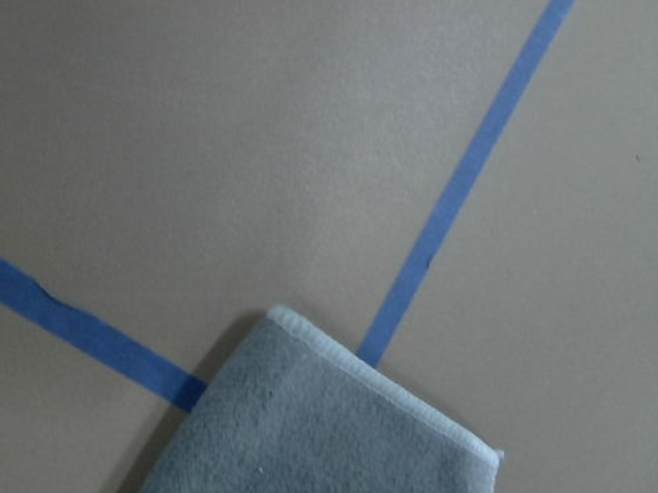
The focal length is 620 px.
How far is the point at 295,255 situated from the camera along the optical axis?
0.691 feet

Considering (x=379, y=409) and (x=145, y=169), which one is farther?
(x=379, y=409)

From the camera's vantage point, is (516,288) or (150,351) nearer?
(150,351)

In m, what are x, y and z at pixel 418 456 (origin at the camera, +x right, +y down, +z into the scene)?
(0.033, 0.077, 0.225)

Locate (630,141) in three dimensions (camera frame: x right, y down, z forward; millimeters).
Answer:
(137, -48, 285)

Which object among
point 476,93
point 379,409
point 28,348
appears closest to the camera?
point 28,348

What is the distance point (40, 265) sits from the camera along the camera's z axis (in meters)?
0.18

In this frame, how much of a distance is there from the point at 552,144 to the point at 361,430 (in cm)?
14.4

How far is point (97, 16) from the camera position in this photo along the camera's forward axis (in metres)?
0.18

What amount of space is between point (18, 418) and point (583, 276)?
224mm

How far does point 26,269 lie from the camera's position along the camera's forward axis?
17.5cm

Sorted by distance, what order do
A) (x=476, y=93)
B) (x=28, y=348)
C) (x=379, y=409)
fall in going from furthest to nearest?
(x=476, y=93) > (x=379, y=409) > (x=28, y=348)

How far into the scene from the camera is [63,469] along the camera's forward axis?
17.7 cm

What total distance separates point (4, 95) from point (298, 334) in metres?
0.11

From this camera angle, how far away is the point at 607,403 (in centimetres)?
27.6

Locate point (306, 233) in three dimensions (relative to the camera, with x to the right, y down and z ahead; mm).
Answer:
(-8, -4, 213)

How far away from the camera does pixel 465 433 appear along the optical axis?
236mm

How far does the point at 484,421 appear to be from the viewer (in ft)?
0.80

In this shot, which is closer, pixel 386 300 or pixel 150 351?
pixel 150 351

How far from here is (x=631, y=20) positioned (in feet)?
0.94

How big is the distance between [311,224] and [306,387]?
0.181ft

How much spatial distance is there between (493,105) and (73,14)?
0.15m

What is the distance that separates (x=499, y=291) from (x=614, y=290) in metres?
0.07
